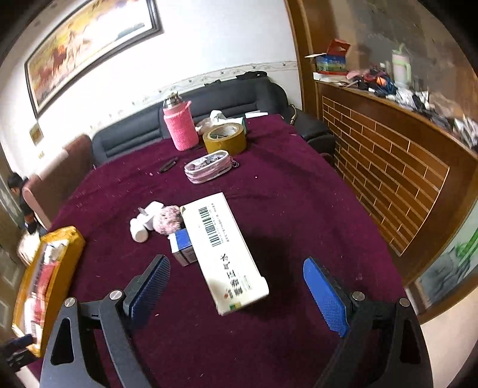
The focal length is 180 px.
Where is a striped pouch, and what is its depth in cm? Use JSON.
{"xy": [207, 166], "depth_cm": 36.1}
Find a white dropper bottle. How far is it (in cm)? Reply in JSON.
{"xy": [138, 229], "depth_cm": 27.9}
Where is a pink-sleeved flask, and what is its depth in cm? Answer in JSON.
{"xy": [179, 125], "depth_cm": 47.4}
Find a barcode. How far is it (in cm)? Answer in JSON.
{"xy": [210, 228], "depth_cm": 15.4}
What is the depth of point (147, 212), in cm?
30.8
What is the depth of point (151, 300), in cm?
7.8
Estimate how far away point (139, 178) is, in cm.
46.7
